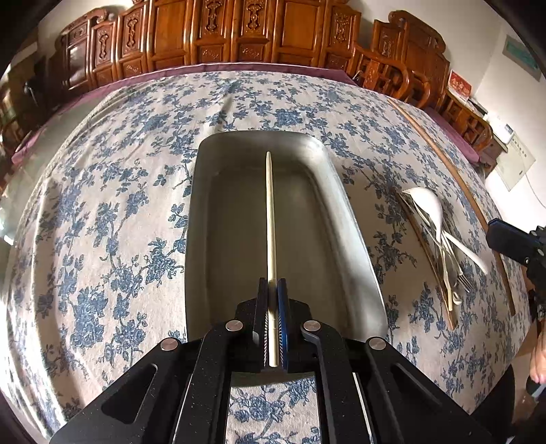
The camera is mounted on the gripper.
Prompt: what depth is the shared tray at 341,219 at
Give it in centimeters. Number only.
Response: 16.8

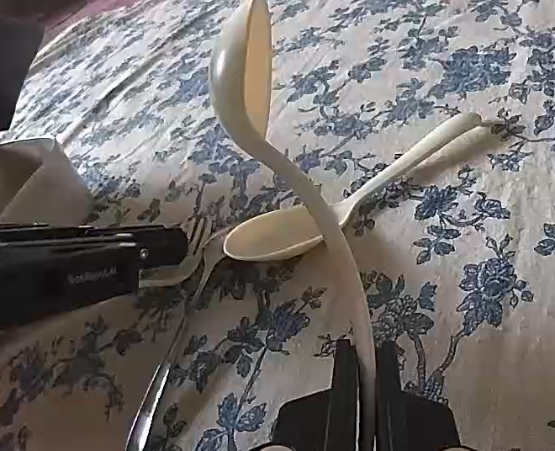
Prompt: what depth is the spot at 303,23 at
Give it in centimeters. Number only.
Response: 45.1

